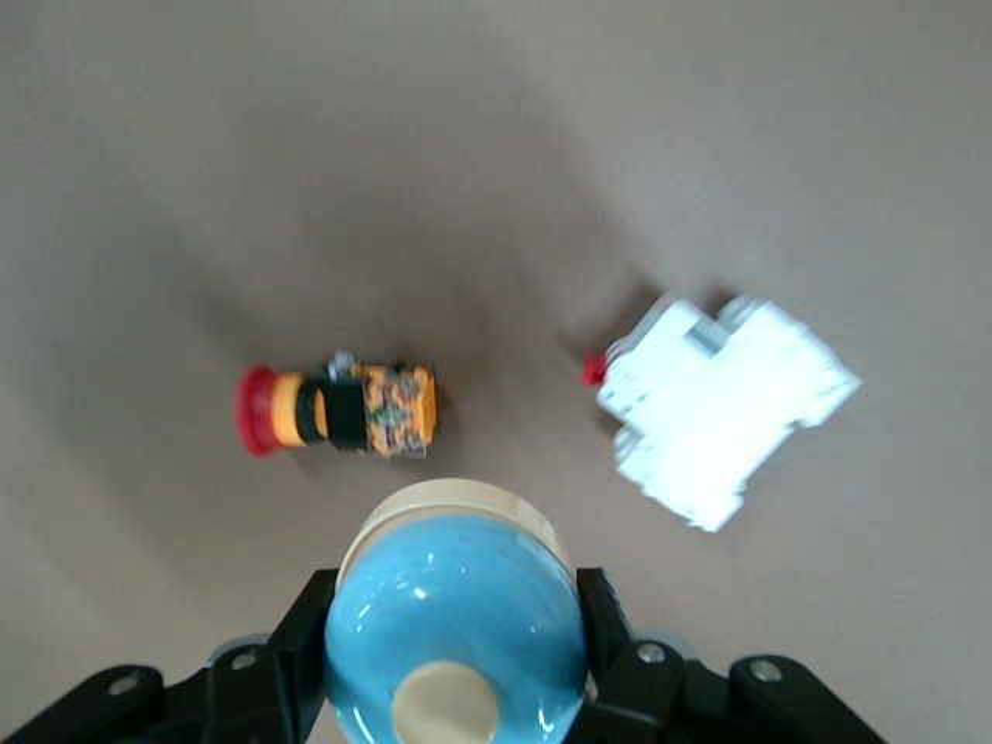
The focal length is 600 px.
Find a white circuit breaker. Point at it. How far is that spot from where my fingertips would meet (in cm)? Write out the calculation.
Where the fingertips would meet: at (460, 592), depth ≈ 16.4 cm
White circuit breaker: at (707, 394), depth ≈ 20.9 cm
Forward = object depth − fingertip depth = 20.9 − 16.4 = 4.5 cm
Right of the fingertips ≈ 8.3 cm
Down from the fingertips ≈ -5.3 cm
Distance = √(forward² + right² + down²) = √(4.5² + 8.3² + (-5.3)²) = 10.8 cm
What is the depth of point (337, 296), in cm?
25.8
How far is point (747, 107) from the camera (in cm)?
21.8
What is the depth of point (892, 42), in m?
0.207
